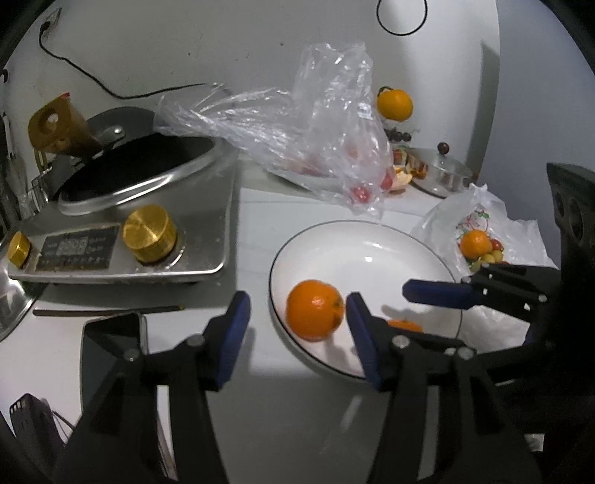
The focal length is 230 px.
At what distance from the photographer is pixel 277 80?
0.47m

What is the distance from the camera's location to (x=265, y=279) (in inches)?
8.86

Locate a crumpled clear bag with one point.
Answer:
(315,141)

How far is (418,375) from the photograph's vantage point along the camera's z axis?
56 mm

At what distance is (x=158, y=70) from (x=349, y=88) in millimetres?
460

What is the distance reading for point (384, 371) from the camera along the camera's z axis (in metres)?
0.07

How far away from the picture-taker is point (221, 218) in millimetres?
169

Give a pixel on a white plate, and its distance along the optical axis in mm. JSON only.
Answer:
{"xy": [372, 256], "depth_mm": 243}

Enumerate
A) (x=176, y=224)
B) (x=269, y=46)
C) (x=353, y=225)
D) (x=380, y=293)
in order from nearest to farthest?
(x=176, y=224), (x=380, y=293), (x=353, y=225), (x=269, y=46)

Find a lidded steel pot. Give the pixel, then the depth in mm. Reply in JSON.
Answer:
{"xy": [442, 171], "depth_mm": 371}

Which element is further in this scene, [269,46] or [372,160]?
[269,46]

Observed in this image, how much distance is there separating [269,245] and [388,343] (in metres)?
0.20

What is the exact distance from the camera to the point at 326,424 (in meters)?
0.12

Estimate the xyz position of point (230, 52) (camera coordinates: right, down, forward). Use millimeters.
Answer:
(-157, -450, 391)

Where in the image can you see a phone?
(112,346)

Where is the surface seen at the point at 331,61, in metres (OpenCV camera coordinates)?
(0.048, -0.241, 0.235)

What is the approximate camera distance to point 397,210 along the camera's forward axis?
0.35 m

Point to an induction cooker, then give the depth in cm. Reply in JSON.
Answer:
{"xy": [129, 241], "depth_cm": 12.3}

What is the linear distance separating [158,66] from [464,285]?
0.67 metres

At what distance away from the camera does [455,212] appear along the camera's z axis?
11.16 inches

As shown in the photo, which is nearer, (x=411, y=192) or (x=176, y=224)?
(x=176, y=224)

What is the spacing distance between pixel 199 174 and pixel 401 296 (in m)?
0.25
